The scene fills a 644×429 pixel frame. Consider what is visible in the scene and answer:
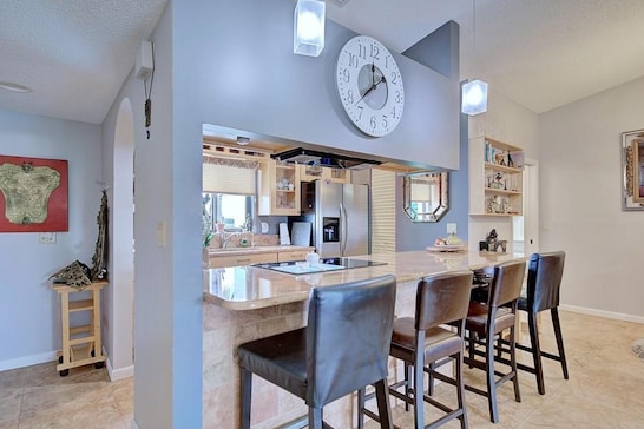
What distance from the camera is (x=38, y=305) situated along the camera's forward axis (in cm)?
319

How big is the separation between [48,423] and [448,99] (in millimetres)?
3822

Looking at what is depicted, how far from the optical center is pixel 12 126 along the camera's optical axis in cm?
309

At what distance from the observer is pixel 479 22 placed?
2.95 meters

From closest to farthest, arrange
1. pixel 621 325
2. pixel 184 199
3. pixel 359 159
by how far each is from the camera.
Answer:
pixel 184 199
pixel 359 159
pixel 621 325

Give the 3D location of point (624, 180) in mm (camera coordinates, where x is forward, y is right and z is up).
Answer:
(4395, 3845, 423)

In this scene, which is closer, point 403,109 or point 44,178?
point 403,109

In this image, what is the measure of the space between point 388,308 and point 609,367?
2.91m

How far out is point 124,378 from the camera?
2809 mm

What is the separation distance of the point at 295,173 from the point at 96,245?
2310 mm

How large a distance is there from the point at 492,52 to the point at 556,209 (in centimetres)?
279

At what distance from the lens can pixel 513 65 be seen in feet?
12.1

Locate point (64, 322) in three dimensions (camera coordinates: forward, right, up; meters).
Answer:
(2.89, -2.12, -0.89)

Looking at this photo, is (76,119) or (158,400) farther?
(76,119)

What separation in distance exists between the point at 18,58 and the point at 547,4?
3.70 metres

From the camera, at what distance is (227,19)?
67.3 inches

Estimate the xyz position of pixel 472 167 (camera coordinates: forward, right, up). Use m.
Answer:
(3.59, 1.55, 0.48)

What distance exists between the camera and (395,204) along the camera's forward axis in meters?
4.42

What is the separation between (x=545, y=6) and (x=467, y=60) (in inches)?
32.3

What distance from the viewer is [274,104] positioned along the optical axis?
1870mm

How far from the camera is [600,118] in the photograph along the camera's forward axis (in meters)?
4.61

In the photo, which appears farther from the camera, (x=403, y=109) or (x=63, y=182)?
(x=63, y=182)

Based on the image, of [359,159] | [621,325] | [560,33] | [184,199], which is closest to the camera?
[184,199]
